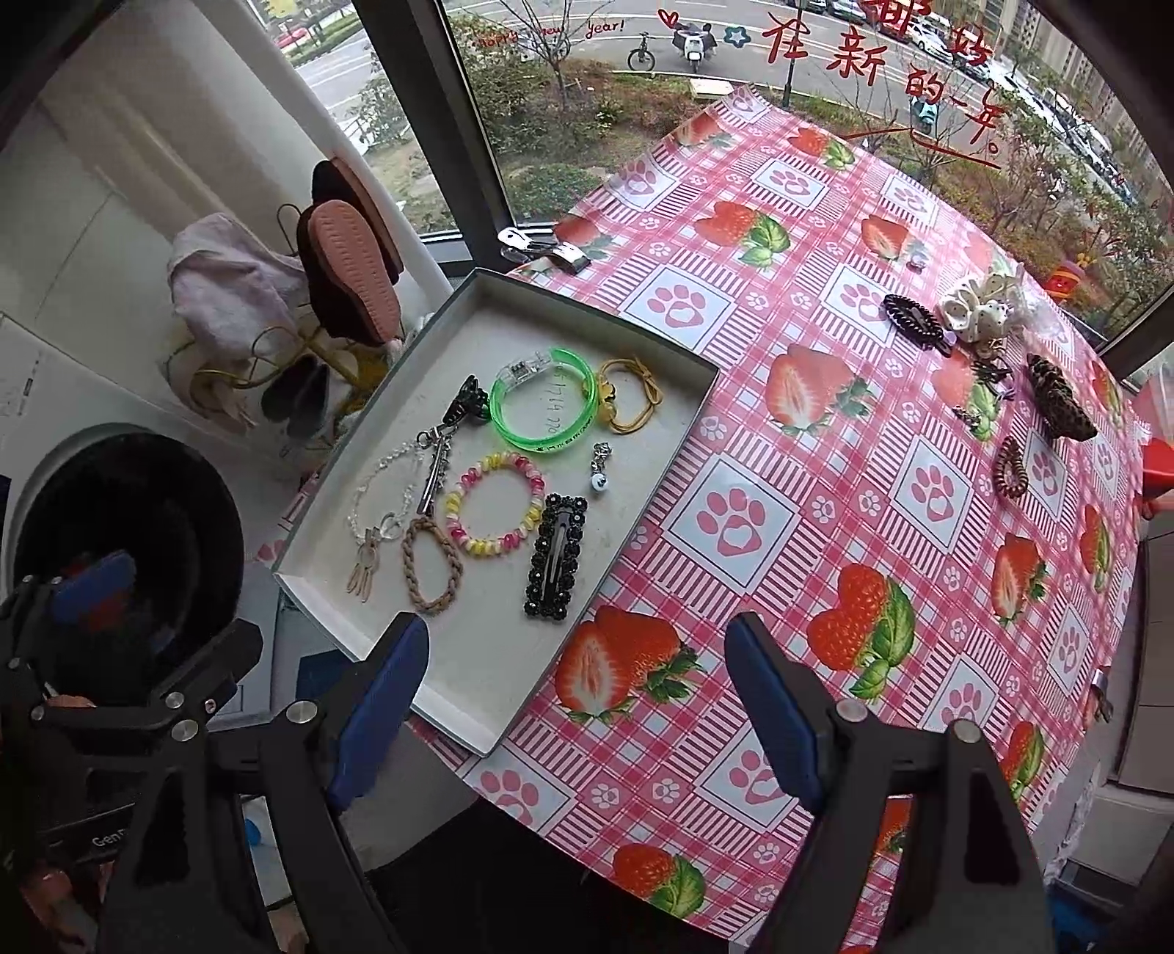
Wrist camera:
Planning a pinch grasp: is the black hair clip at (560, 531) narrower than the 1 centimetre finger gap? No
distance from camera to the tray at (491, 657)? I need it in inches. Around 11.1 inches
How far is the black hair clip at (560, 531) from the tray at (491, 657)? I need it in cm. Around 9.6 centimetres
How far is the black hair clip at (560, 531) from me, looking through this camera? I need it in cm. Around 29.4 centimetres
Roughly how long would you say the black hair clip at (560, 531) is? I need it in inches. Around 3.1 inches
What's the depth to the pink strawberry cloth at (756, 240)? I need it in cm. Around 34.1 centimetres
